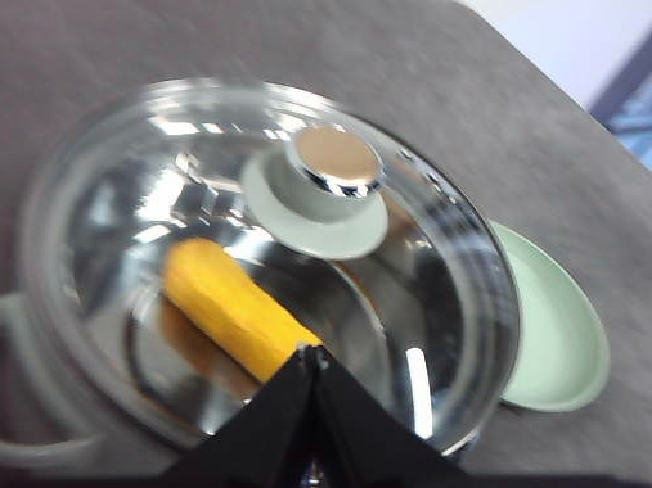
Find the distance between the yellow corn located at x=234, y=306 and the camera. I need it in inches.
12.3 inches, roughly.
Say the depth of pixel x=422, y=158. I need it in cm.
Maybe 36.4 centimeters.
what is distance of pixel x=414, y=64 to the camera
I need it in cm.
About 81.7 centimeters.
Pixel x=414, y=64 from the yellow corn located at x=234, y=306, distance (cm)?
approx 60.3 centimeters
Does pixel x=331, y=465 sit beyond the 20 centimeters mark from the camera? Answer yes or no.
No.
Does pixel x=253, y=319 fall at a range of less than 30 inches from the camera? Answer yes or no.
Yes.
